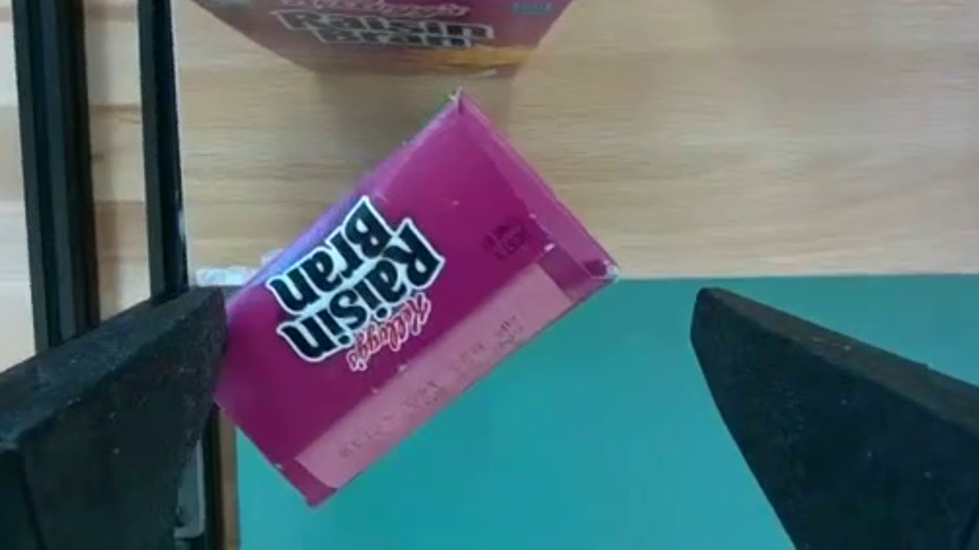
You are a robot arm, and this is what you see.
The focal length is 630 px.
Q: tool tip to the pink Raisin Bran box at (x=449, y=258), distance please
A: 1 centimetre
